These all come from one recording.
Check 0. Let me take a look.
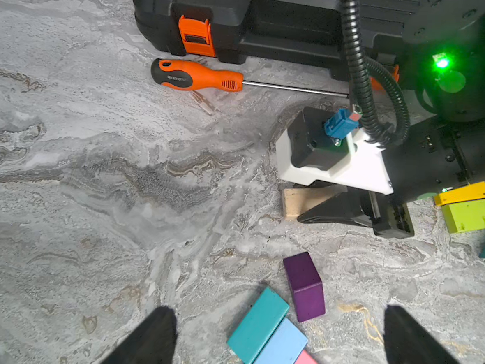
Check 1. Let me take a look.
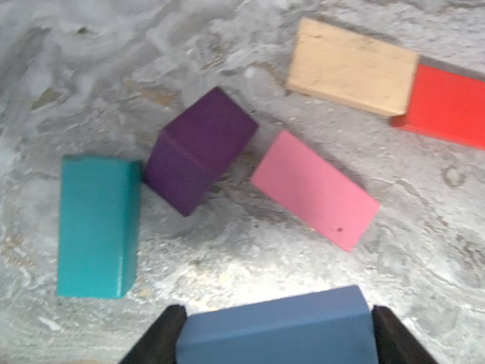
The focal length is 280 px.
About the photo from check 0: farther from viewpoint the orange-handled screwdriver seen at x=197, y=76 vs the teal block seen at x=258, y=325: orange-handled screwdriver
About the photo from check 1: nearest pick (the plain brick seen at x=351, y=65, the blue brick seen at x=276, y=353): blue brick
